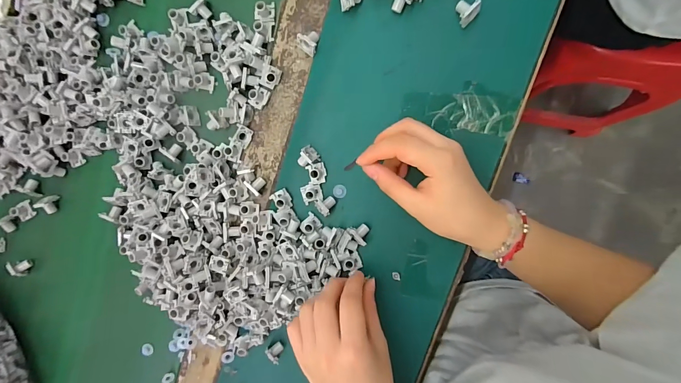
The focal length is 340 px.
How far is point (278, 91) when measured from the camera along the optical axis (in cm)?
34.0

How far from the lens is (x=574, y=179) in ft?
3.313

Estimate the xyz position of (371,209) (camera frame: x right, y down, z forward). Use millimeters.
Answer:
(32, 18, 340)

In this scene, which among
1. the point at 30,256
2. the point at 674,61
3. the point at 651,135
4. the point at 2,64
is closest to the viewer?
the point at 2,64

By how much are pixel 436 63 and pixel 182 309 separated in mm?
353

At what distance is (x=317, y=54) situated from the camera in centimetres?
32.9

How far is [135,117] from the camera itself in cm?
34.8

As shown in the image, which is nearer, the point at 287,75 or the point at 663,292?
the point at 663,292

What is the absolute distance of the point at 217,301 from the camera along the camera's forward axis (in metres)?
0.347

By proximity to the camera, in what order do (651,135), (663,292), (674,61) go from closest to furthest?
(663,292) → (674,61) → (651,135)

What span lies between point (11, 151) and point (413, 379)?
19.73 inches

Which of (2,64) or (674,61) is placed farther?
(674,61)

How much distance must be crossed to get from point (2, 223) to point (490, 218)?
0.536 meters

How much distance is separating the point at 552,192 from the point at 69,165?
1.167 metres

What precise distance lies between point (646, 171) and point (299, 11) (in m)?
1.126

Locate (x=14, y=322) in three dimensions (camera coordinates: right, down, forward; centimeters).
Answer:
(-40.6, 16.3, 41.8)

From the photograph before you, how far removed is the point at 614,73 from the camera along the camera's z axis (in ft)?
2.178

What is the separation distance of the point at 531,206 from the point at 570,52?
528mm

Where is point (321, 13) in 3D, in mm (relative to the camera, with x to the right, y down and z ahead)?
(-19, -175, 329)

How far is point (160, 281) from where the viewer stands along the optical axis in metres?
0.350

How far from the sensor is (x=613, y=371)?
0.205m

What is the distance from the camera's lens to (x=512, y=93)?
0.314 metres

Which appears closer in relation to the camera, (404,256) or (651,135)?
(404,256)
